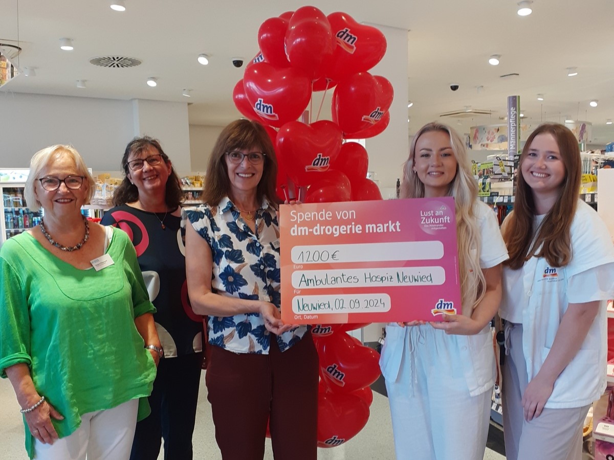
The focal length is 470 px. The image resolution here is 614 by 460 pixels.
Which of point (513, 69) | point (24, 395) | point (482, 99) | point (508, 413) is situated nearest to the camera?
point (24, 395)

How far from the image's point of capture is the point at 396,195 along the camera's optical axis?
4.79m

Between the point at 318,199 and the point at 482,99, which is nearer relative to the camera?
the point at 318,199

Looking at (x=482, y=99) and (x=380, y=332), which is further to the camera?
(x=482, y=99)

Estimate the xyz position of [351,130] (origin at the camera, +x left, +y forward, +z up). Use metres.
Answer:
(-0.22, 2.34, 0.49)

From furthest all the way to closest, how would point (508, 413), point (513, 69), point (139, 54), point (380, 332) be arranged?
point (513, 69), point (139, 54), point (380, 332), point (508, 413)

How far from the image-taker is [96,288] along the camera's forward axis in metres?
1.59

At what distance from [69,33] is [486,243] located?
548 cm

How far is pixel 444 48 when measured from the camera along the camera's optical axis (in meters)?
6.32

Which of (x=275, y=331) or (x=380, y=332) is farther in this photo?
(x=380, y=332)

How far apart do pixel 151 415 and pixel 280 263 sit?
99 centimetres

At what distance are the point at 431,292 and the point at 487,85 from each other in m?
8.33

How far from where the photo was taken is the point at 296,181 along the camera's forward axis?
220 centimetres

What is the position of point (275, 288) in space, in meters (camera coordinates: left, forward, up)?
(0.11, 1.70, -0.21)

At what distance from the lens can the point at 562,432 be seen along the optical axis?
1.63m

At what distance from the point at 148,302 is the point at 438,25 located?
16.0 ft

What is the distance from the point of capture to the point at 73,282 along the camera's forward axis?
1.55m

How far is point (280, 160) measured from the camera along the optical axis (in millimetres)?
2137

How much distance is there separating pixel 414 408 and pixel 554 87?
931 centimetres

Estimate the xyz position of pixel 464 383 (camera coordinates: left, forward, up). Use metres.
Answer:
(-0.53, 1.59, -0.52)

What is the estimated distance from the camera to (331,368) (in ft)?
7.61

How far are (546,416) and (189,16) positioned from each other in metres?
4.84

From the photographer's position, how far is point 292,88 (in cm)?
205
